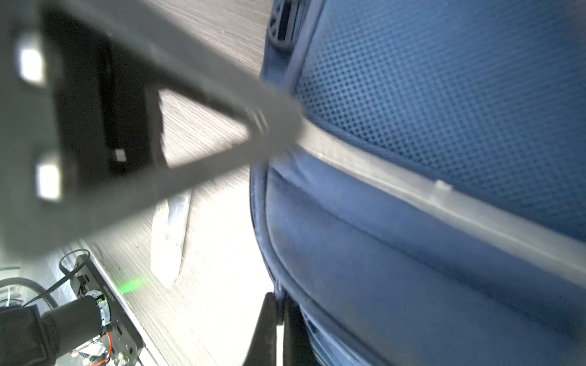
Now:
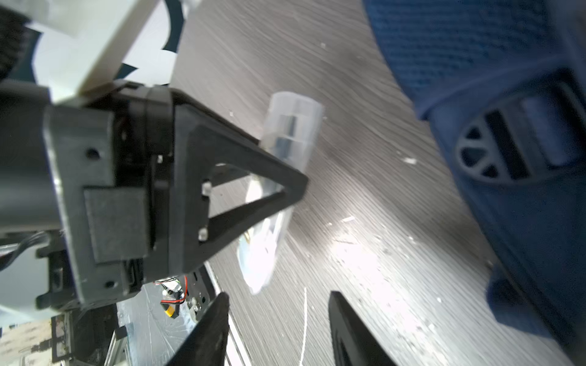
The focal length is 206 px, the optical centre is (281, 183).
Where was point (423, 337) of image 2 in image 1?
hidden
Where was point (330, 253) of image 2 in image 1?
[227, 277]
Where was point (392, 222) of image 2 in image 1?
[258, 247]
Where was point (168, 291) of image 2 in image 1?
[91, 358]
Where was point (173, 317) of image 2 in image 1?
out of view
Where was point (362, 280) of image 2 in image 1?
[248, 291]
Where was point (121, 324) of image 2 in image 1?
out of view
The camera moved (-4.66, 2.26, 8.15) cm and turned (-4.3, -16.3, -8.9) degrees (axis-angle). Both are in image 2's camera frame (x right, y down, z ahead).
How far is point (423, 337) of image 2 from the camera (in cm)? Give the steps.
Match in image 1: hidden, so can't triangulate
Estimated depth ≈ 13.0 cm
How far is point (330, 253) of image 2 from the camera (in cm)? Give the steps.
Match in image 1: (227, 277)
Lens distortion: small, but non-square pixels can throw off triangulation
Estimated depth ≈ 17.3 cm
